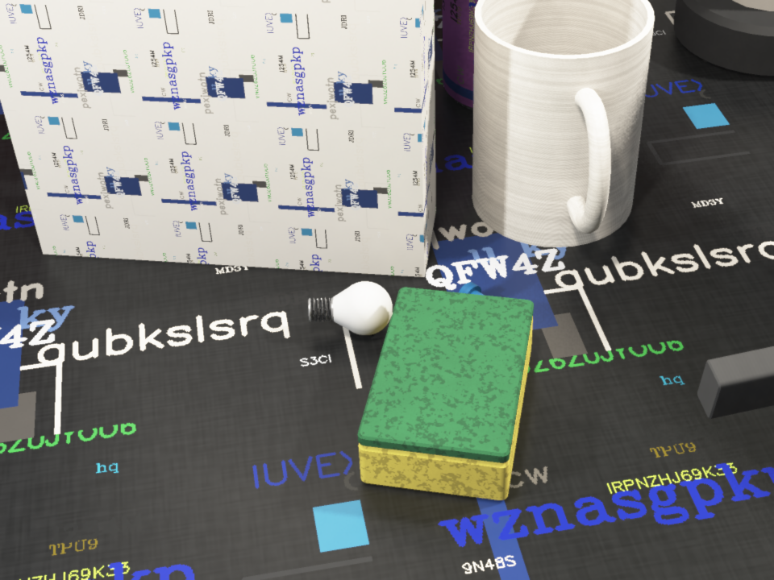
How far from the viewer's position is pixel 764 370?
37.1 centimetres

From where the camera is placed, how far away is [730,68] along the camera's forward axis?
0.773m

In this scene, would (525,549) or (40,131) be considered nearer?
(525,549)

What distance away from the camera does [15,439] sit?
22.19 inches

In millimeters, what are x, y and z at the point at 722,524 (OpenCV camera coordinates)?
(138, 96, 514)

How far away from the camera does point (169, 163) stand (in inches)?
24.10

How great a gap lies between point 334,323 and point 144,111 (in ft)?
0.449

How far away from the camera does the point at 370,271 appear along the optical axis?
0.640 m

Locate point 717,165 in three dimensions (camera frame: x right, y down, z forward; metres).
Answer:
(0.186, -0.070, 0.705)

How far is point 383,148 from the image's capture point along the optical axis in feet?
1.934

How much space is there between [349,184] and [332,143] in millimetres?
24

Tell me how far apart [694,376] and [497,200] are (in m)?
0.142

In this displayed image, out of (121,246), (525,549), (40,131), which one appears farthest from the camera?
(121,246)

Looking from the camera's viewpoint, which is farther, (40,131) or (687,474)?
(40,131)

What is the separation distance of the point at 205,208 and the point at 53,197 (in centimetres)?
7.9

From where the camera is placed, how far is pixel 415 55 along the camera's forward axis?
554mm

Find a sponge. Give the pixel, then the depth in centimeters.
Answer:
(447, 394), 53.3 centimeters

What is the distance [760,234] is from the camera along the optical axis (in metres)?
0.656
